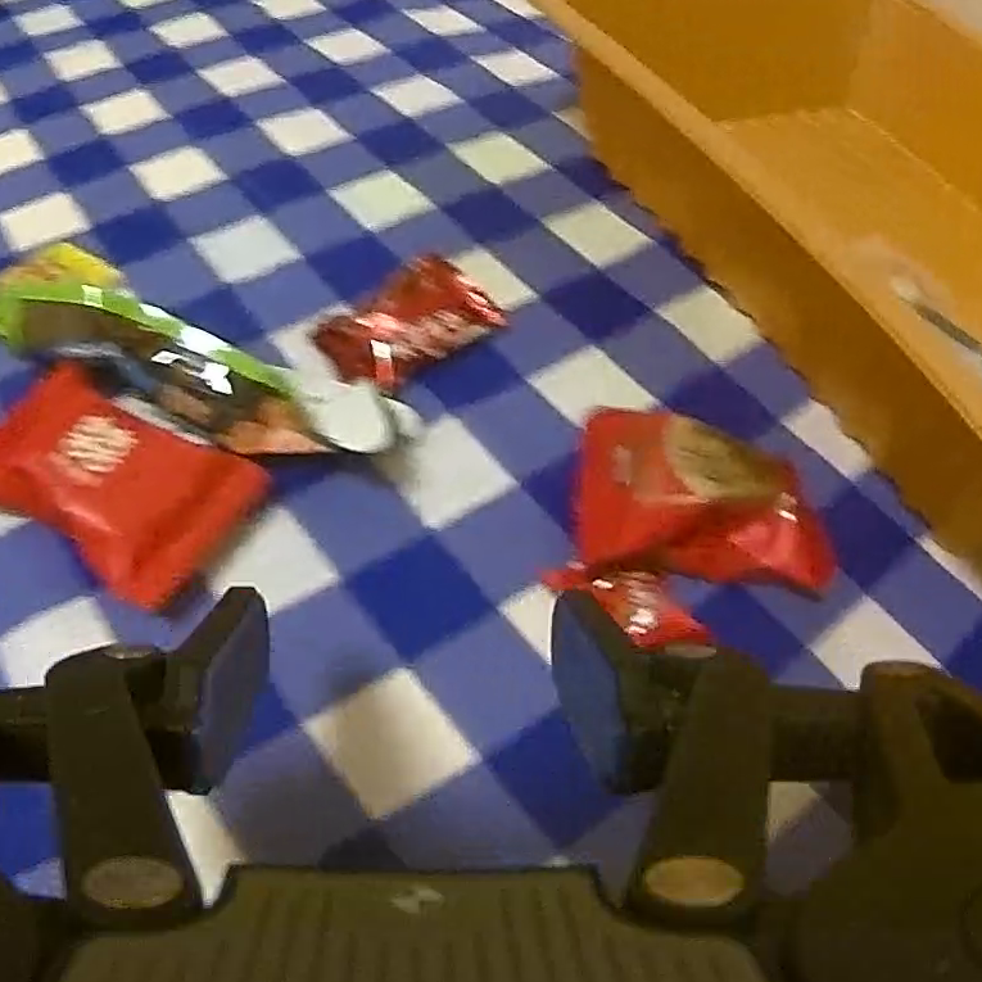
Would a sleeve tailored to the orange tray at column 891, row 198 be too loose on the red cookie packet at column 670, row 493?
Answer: yes
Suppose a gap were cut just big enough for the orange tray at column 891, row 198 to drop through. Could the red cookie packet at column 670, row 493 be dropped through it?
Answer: yes
